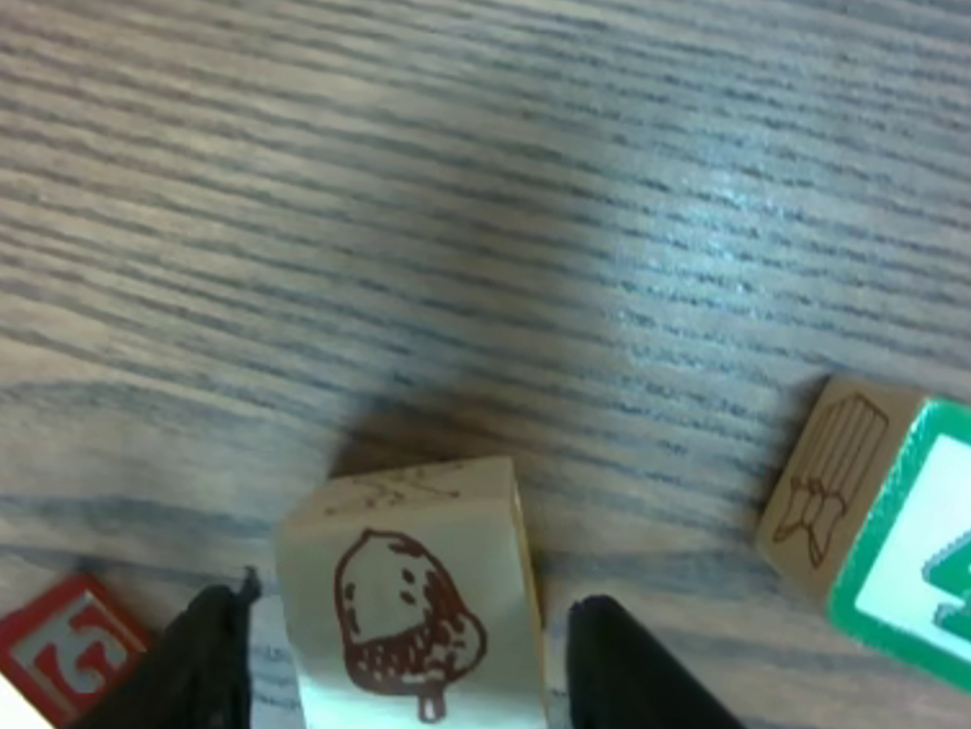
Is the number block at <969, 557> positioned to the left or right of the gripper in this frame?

right

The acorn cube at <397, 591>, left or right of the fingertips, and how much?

0.3 centimeters to the left

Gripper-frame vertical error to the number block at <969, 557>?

0.8 centimeters up

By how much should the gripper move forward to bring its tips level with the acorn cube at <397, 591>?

0.7 centimeters

